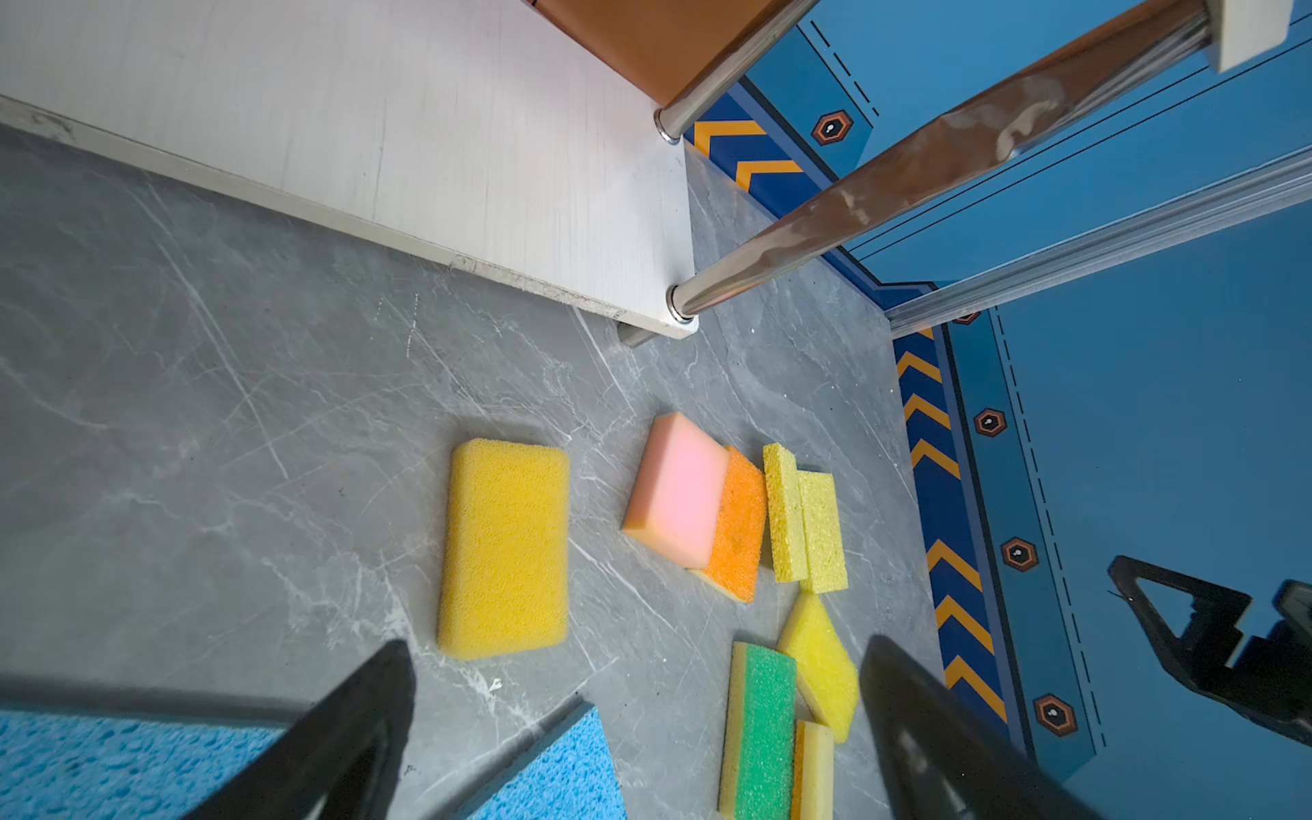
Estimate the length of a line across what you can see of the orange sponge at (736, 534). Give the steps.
True span ~ 11.5 cm
Edge pixels: (721, 591), (756, 468)
Span in the image = sqrt((756 - 721)**2 + (591 - 468)**2) = 128 px
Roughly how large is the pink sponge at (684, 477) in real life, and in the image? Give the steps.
True span ~ 10.1 cm
Edge pixels: (662, 555), (699, 429)
Span in the image = sqrt((699 - 662)**2 + (555 - 429)**2) = 131 px
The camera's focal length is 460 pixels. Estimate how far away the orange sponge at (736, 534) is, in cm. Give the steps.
Distance from the camera = focal length * true span / span in the image = 460 * 11.5 / 128 = 41.3 cm
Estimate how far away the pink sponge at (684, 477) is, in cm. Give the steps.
Distance from the camera = focal length * true span / span in the image = 460 * 10.1 / 131 = 35.5 cm
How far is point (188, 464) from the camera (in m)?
0.209
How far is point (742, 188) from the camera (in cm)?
64.6
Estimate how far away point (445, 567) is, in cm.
25.8
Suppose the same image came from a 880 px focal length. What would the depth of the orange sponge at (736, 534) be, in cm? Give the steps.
Distance from the camera = focal length * true span / span in the image = 880 * 11.5 / 128 = 79.1 cm
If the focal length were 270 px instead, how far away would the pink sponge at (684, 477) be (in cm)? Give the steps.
Distance from the camera = focal length * true span / span in the image = 270 * 10.1 / 131 = 20.8 cm
